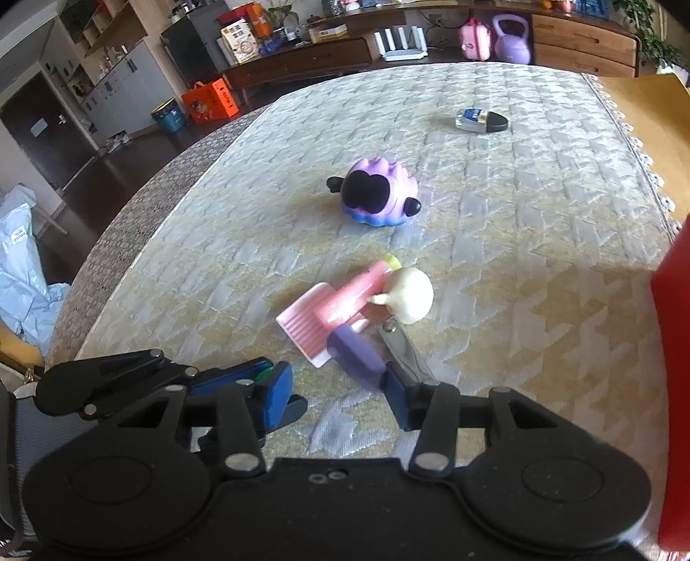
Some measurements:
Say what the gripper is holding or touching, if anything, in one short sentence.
The gripper's right finger appears to be touching a purple, rounded object in the small pile on the table.
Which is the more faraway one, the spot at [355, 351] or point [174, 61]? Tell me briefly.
Point [174, 61] is farther.
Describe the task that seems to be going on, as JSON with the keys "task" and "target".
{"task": "picking an item out of a small pile on a table", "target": "purple elongated object"}
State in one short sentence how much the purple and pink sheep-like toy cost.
I can't tell the toy's price from the photo.
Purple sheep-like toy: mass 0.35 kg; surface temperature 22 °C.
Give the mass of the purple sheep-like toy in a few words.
0.35 kg
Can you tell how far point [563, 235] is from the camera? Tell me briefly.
About 18.0 cm.
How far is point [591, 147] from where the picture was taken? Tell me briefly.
Approximately 21.6 cm.
